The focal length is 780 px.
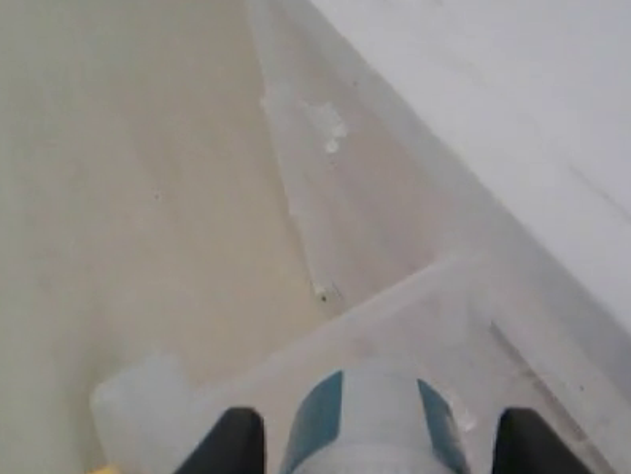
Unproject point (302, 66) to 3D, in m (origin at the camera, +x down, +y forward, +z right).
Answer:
(-0.065, 0.300, -0.005)

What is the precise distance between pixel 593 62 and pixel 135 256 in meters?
0.39

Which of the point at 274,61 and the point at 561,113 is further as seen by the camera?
the point at 274,61

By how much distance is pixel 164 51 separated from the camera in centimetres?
73.2

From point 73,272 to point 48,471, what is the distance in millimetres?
148

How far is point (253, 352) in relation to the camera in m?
0.46

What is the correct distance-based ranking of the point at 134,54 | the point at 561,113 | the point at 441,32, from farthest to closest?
the point at 134,54
the point at 441,32
the point at 561,113

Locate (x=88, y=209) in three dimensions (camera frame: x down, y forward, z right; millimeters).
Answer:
(-20, 580, -161)

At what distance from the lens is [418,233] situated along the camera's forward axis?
257 mm

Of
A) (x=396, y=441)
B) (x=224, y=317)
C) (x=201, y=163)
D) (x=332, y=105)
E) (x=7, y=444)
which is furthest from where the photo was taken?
(x=201, y=163)

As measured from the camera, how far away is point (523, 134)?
0.611ft

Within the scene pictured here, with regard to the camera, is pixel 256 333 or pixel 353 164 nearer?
pixel 353 164

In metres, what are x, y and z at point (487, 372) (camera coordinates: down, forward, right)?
(0.044, 0.250, 0.056)

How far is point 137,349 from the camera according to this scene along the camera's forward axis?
0.48 m

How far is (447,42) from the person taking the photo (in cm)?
22.1

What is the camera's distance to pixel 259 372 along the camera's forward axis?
0.43 m

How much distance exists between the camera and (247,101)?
65.2 cm

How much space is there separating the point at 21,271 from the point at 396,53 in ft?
1.30

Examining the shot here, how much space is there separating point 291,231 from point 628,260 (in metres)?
0.39

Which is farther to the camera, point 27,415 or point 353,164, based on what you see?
point 27,415

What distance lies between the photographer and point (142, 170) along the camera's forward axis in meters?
0.60

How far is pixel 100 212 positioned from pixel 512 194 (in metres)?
0.45

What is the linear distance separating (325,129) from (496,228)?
137mm
